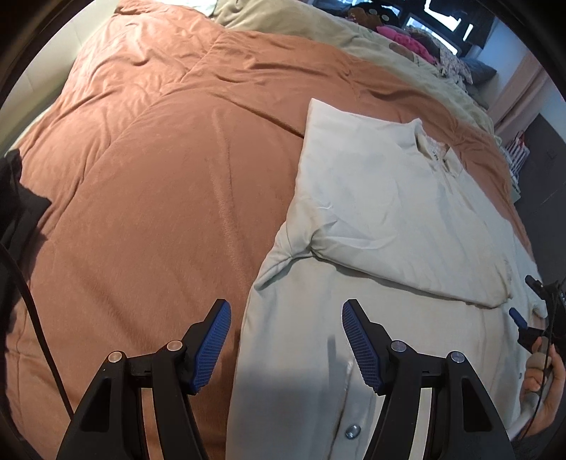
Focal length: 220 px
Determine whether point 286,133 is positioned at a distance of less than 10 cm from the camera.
No
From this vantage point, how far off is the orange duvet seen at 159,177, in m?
Approximately 0.198 m
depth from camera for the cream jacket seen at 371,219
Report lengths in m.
Approximately 0.219 m
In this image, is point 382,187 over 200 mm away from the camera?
Yes
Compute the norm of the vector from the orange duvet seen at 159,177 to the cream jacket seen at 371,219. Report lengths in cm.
Approximately 23.2 cm
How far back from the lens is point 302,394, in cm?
Approximately 13.0 cm
